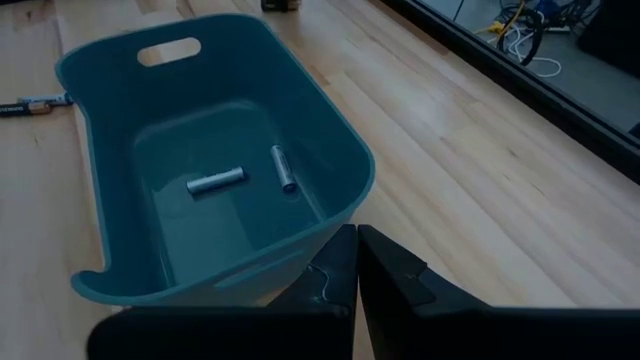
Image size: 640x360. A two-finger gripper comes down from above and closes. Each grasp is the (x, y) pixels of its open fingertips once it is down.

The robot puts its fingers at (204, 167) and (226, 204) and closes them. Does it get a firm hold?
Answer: Yes

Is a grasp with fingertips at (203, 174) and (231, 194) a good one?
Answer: No

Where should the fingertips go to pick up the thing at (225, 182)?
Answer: [[213, 169], [221, 200]]

